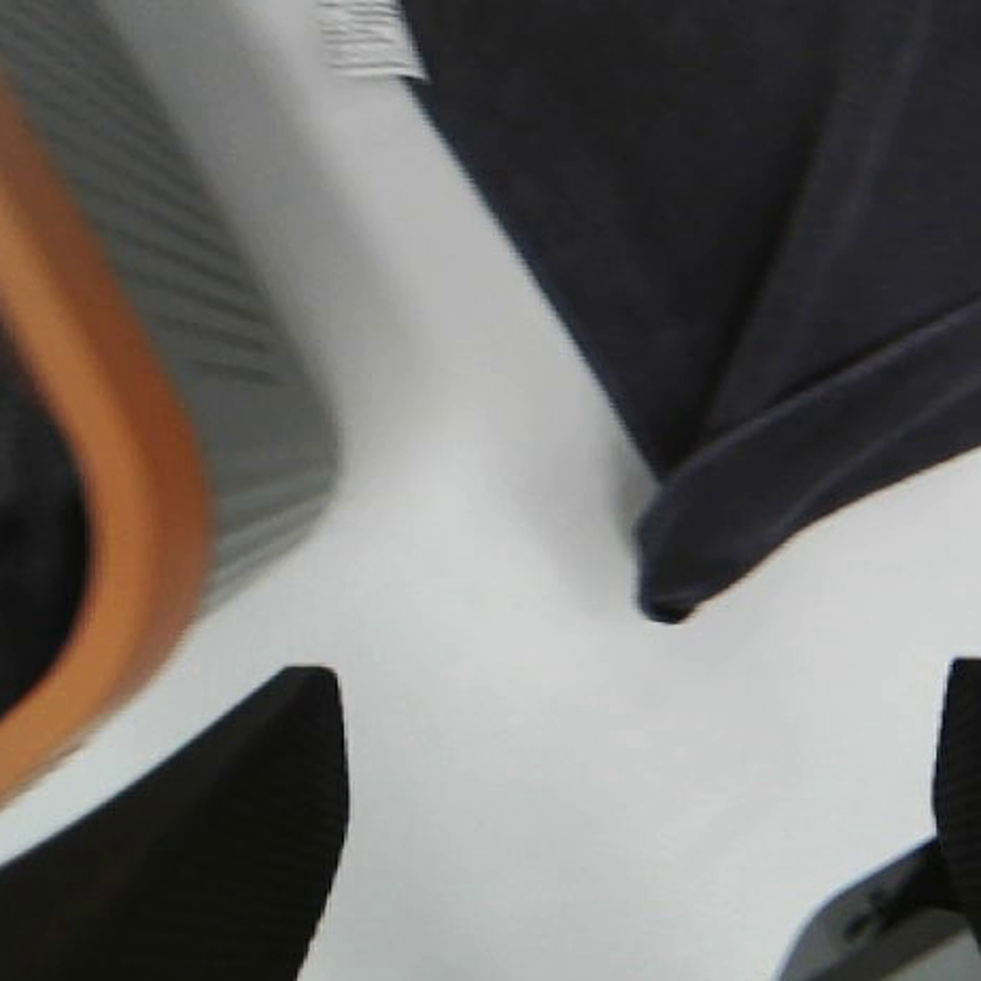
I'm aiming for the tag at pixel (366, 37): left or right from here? left
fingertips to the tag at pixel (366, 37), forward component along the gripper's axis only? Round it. 0.28 m
